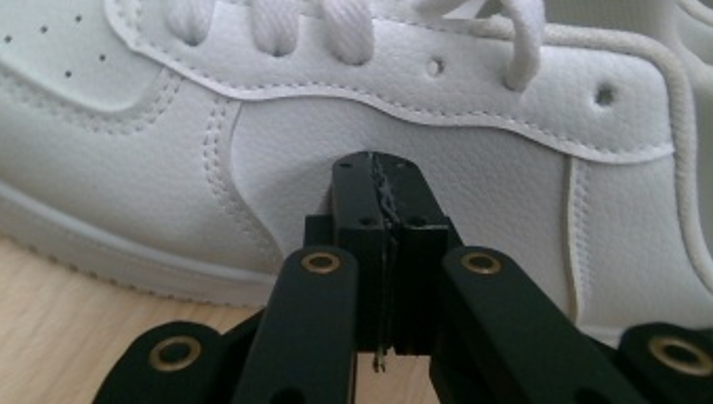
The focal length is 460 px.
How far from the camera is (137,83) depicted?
9.6cm

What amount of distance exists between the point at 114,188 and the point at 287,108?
4.4 cm

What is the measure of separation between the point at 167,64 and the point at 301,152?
0.036 m

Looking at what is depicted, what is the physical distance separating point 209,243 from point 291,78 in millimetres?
43

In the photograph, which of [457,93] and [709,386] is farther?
[457,93]

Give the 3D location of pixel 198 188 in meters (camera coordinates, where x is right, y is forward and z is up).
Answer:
(-0.038, 0.107, 0.003)

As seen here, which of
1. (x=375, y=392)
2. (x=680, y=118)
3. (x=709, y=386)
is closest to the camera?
(x=709, y=386)

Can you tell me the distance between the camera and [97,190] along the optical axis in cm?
10.3

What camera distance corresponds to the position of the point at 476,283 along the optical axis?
7.1 cm

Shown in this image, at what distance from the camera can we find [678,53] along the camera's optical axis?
0.370 feet

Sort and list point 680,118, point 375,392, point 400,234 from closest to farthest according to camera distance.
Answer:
point 400,234
point 680,118
point 375,392

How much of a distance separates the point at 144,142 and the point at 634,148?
11.1 centimetres

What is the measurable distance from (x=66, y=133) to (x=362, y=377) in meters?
0.108

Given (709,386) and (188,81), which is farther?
(188,81)

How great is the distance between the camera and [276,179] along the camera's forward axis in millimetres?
108

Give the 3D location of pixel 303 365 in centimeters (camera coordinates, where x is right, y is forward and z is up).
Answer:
(-0.6, 5.4, -1.9)

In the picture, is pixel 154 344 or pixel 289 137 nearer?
pixel 154 344

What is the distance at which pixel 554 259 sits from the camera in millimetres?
123

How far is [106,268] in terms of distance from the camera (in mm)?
117

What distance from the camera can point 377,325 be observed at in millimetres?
85

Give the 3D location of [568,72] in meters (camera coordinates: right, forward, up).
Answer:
(0.047, 0.103, 0.029)

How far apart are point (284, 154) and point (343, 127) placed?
15 mm

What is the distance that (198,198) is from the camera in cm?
10.9
